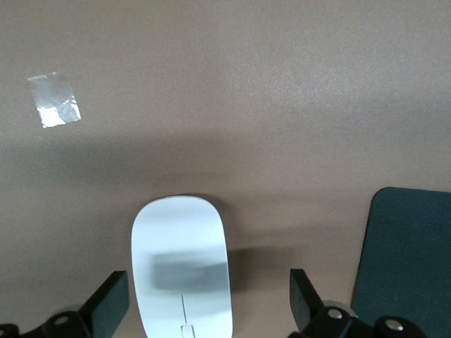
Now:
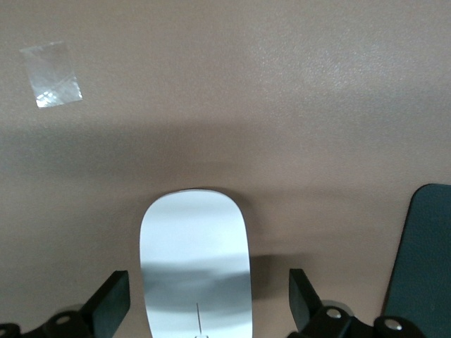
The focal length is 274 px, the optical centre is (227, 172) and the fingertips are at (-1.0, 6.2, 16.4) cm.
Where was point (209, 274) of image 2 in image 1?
[191, 270]
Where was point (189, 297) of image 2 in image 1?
[175, 290]
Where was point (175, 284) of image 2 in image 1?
[162, 280]
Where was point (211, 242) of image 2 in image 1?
[193, 242]
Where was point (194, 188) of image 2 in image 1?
[178, 194]
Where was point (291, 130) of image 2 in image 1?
[262, 143]
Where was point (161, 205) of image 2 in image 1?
[149, 210]
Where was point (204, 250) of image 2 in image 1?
[188, 249]
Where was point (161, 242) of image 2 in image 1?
[150, 243]
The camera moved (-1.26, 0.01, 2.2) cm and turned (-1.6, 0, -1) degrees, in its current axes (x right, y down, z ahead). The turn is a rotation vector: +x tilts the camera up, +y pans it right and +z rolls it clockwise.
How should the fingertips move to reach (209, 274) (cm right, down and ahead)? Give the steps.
In image 1: (191, 270)
Lens distortion: small
Without the rotation = (191, 270) rotated by (1.6, 0, 1) degrees = (190, 261)
Shift in x = 190 − 209 = -19 px
Pixels from centre = 190 − 227 = -37 px
Depth = (focal length × move right − pixels from centre × move ahead) ÷ shift = (274 × (-1.26) − (-37) × 2.2) ÷ (-19) = (-345.24 − (-81.4)) ÷ (-19) = -263.84 ÷ (-19) = 13.9 cm
Right of the camera = (x − centre x) × depth ÷ focal length = (209 − 227) × 13.9 ÷ 274 = -0.9 cm
Down from the camera = (y − centre y) × depth ÷ focal length = (274 − 172) × 13.9 ÷ 274 = 5.2 cm
Offset = (right, down, depth) − fingertips = (-0.9, 5.2, 13.9) − (-1.0, 6.2, 16.4) = (0.1, -1.0, -2.5) cm
Between the fingers? maybe
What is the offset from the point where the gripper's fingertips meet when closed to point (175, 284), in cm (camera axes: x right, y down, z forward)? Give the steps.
In image 1: (162, 280)
Lens distortion: small
Without the rotation = (162, 280) rotated by (1.6, 0, 1) degrees = (161, 270)
Shift in x = 161 − 175 = -14 px
Pixels from centre = 161 − 227 = -66 px
Depth = (focal length × move right − pixels from centre × move ahead) ÷ shift = (274 × (-1.26) − (-66) × 2.2) ÷ (-14) = (-345.24 − (-145.2)) ÷ (-14) = -200.04 ÷ (-14) = 14.3 cm
Right of the camera = (x − centre x) × depth ÷ focal length = (175 − 227) × 14.3 ÷ 274 = -2.7 cm
Down from the camera = (y − centre y) × depth ÷ focal length = (284 − 172) × 14.3 ÷ 274 = 5.8 cm
Offset = (right, down, depth) − fingertips = (-2.7, 5.8, 14.3) − (-1.0, 6.2, 16.4) = (-1.7, -0.4, -2.1) cm
Between the fingers? yes
